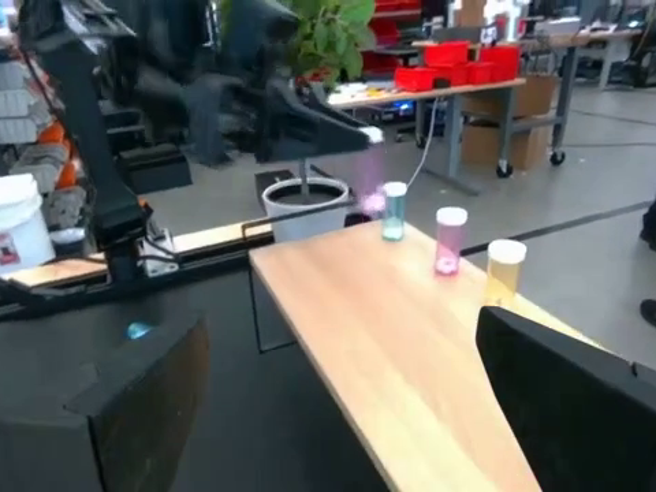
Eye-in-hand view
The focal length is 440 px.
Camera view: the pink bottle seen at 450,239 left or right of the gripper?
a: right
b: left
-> a
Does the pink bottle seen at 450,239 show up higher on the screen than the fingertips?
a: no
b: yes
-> b
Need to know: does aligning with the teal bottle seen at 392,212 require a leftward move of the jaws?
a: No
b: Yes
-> a
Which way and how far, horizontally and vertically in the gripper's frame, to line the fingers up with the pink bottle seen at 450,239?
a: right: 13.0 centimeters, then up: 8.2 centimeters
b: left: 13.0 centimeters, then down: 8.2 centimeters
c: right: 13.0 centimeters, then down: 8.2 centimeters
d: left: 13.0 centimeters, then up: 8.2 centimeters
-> c
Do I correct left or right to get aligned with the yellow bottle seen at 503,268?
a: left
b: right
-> b
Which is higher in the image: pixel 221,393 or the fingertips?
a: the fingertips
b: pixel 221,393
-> a
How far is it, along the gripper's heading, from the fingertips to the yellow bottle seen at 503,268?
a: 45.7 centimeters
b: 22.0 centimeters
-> b
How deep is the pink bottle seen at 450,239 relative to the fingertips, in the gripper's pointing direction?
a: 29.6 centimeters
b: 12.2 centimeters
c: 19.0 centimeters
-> a
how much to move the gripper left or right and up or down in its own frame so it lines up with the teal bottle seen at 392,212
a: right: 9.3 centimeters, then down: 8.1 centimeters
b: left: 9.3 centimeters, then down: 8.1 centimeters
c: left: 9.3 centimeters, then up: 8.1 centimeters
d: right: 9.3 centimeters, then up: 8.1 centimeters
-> a
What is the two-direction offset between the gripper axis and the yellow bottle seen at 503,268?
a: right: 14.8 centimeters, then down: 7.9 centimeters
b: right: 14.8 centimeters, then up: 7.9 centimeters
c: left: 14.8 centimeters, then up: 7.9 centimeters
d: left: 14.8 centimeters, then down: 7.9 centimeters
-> a
